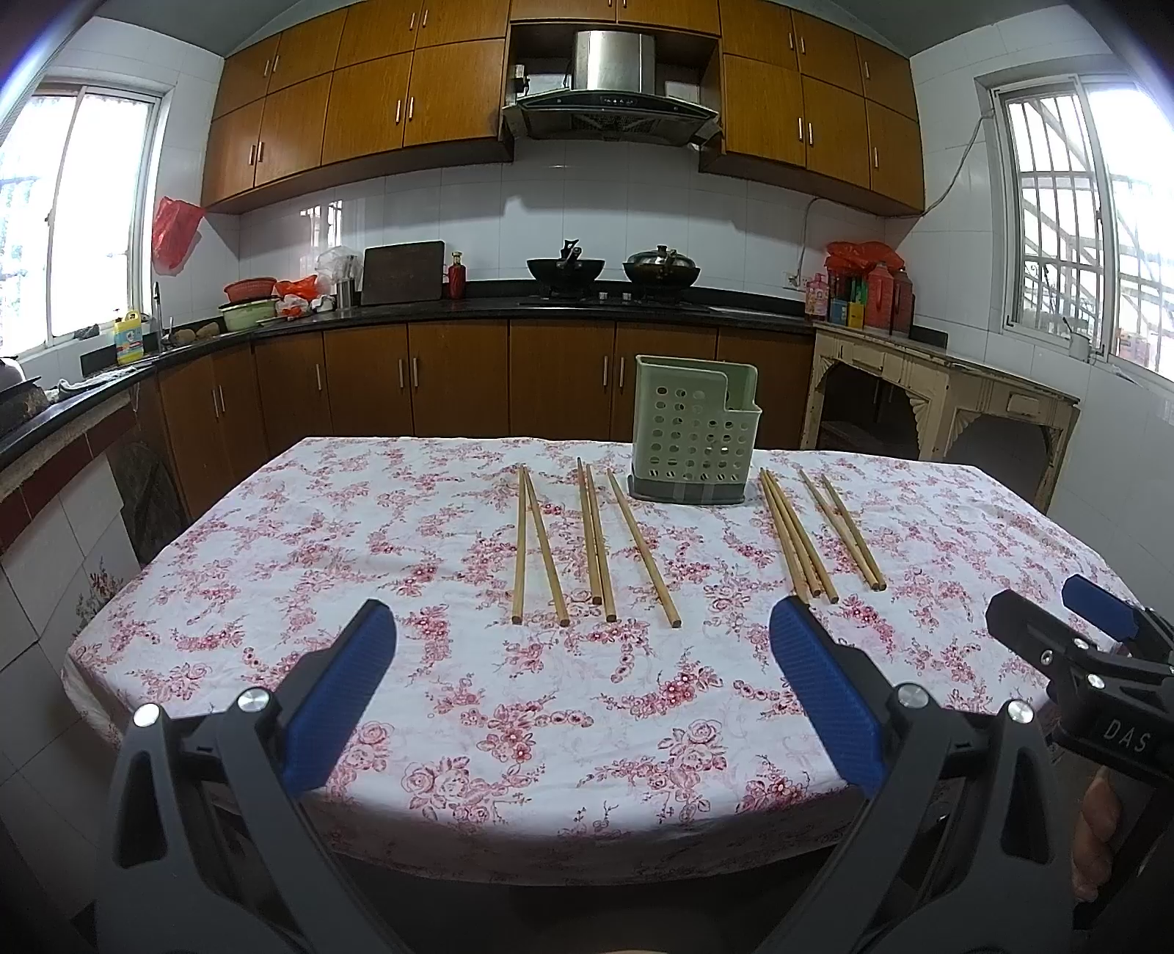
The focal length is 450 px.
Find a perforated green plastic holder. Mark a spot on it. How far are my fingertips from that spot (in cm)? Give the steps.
Where the fingertips would meet: at (584, 596), depth ≈ 13.1 cm
Perforated green plastic holder: at (689, 441), depth ≈ 44.8 cm
Forward = object depth - fingertip depth = 44.8 - 13.1 = 31.7 cm
Right of the fingertips ≈ 10.6 cm
Down from the fingertips ≈ -7.3 cm
Straight-line distance = √(forward² + right² + down²) = √(31.7² + 10.6² + (-7.3)²) = 34.2 cm
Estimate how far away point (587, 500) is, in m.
0.47
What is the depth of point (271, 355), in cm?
150.0
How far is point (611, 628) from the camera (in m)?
0.30
